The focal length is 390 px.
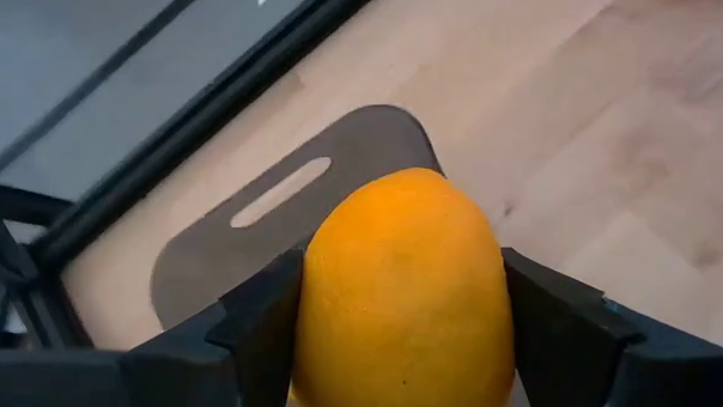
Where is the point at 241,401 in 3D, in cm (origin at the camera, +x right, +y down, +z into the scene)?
(-2.0, 3.2, 6.2)

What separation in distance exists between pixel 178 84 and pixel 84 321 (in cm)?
123.5

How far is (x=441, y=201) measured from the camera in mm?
90

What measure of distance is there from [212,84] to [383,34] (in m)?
0.118

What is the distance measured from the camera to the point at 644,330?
6.3cm

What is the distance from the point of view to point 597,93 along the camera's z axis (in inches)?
8.89

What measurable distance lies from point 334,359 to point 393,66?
21.5 centimetres

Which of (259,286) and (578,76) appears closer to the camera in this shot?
(259,286)

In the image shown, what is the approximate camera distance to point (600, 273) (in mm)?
204

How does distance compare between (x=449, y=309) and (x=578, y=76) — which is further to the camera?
(x=578, y=76)

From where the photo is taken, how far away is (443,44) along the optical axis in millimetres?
251

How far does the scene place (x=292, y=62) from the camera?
10.49 inches

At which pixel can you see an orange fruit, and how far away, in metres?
[400, 299], 0.078 metres

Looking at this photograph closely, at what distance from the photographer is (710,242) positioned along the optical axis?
198 millimetres

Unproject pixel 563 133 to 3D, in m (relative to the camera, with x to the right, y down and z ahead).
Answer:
(0.117, -0.041, 0.224)

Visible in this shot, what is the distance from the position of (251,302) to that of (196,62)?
142.1 centimetres

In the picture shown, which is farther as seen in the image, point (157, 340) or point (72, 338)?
point (72, 338)

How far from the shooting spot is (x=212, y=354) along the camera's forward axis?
5.5cm
